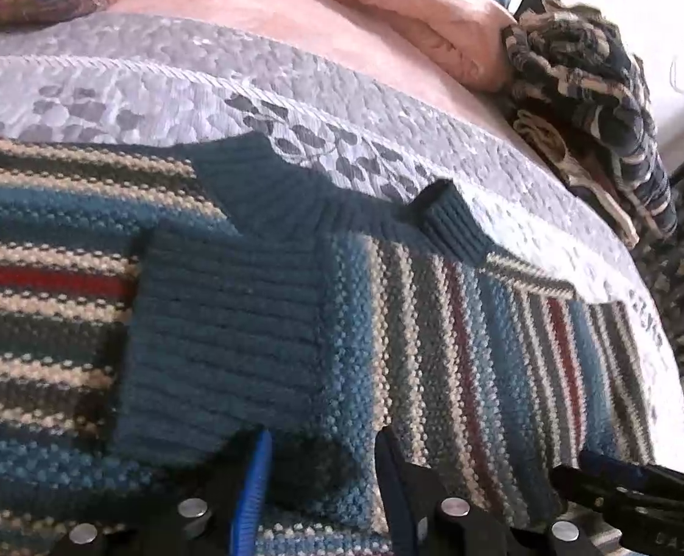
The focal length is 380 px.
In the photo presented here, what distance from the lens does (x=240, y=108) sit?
23.0 cm

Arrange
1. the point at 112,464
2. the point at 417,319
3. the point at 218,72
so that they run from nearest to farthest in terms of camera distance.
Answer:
the point at 112,464 → the point at 417,319 → the point at 218,72

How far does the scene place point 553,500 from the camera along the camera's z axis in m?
0.15

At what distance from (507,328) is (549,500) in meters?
0.10

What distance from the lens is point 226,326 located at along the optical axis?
0.12 m

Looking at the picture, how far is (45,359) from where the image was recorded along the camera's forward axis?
0.298ft

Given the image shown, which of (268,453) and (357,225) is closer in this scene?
(268,453)

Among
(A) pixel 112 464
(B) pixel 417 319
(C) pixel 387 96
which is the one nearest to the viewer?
(A) pixel 112 464

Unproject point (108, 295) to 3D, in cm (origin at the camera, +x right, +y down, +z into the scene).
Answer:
(-8.2, 0.3, 11.3)

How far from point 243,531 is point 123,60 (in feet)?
0.99

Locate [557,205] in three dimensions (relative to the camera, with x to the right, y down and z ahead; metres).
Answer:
(0.290, -0.108, 0.443)

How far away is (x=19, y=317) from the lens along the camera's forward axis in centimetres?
9.2

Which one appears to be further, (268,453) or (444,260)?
(444,260)

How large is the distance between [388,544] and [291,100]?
28.6 cm

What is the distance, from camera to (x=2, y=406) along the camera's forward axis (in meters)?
0.07

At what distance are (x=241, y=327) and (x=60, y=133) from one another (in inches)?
6.24

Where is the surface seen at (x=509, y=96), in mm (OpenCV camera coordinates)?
(333, -376, 635)

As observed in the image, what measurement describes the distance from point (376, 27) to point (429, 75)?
18.6cm

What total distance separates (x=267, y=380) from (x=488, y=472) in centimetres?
10.8

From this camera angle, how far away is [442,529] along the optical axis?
66 millimetres

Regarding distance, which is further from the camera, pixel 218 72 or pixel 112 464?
pixel 218 72

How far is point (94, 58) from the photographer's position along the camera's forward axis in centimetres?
20.0

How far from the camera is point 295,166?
0.20 m
